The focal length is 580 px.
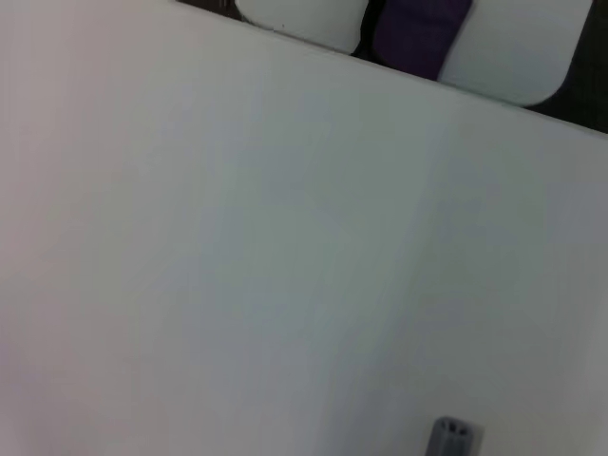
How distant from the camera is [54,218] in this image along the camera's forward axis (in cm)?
18.7

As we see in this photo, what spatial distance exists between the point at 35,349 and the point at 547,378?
169mm

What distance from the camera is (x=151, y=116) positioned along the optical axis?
18.2 centimetres

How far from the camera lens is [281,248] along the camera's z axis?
18.7cm

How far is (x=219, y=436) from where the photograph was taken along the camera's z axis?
19.7cm

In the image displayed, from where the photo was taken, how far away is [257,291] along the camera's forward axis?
18.9 cm

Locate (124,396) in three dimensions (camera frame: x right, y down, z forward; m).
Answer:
(-0.058, 0.056, 0.195)

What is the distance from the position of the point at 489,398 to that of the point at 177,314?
107 mm

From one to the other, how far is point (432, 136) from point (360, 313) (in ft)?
0.200

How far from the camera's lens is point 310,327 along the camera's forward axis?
190 millimetres

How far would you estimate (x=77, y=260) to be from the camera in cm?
18.9

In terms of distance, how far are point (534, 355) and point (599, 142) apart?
2.79 inches

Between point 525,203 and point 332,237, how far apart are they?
0.061 meters

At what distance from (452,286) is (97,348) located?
11.8cm

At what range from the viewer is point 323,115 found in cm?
18.1

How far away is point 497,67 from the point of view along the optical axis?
563 millimetres

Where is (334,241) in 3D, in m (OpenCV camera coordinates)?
(0.012, 0.004, 0.186)

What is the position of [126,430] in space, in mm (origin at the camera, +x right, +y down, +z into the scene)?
(-58, 68, 197)
